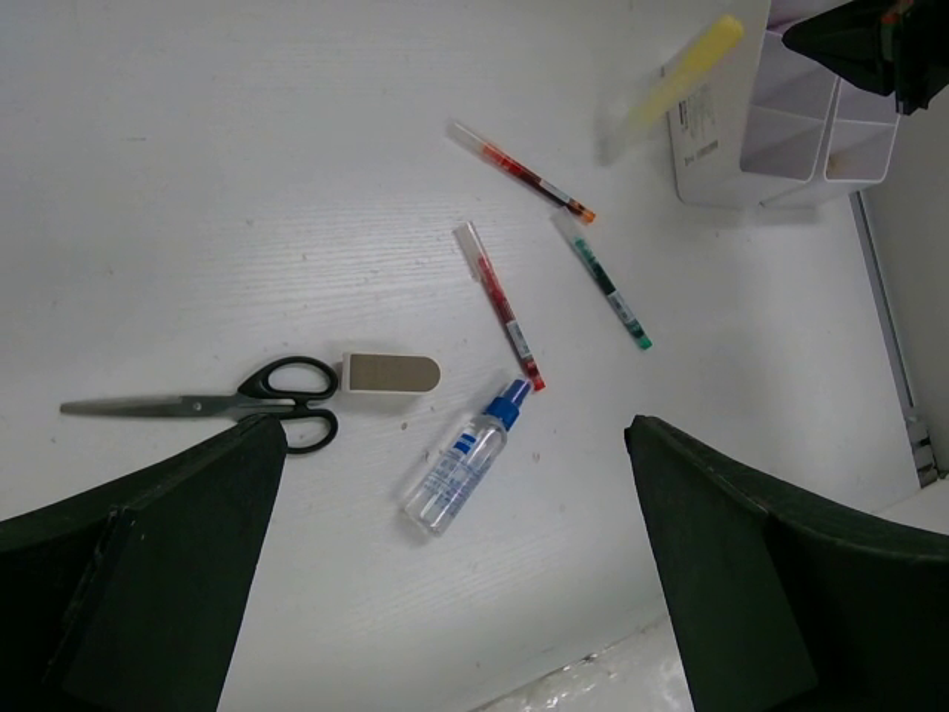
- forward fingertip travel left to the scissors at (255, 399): 0.135 metres
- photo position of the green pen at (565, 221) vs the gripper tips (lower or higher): higher
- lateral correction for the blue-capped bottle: left
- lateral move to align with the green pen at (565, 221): 0.080 metres to the right
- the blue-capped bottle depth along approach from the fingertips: 0.100 metres
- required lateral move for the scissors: left
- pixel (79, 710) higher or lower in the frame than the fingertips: lower
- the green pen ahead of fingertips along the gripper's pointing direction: 0.319 metres
